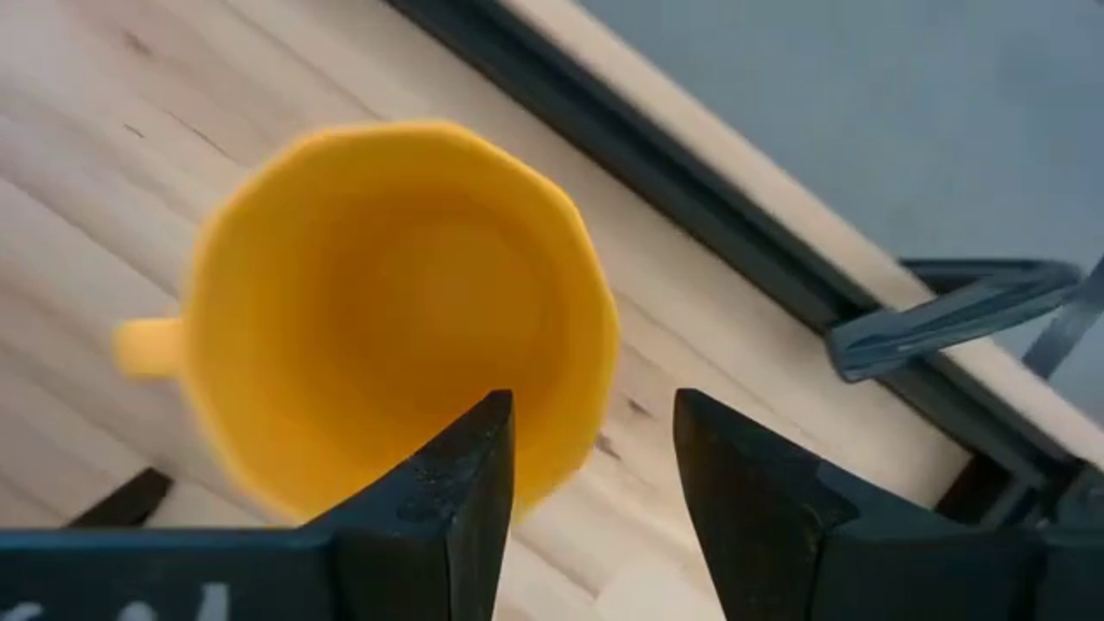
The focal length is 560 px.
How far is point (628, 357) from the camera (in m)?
0.22
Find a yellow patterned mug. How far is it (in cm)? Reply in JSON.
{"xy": [401, 292], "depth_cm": 18.6}
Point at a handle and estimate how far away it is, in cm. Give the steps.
Position in the image: (147, 337)
Opposite edges: (148, 319), (148, 375)
Span in pixels = 375 - 319 = 56 px
True span ≈ 1.3 cm
Distance = focal length * true span / span in pixels = 560 * 1.3 / 56 = 13.0 cm
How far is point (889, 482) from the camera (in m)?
0.23
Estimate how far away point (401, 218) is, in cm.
16.8
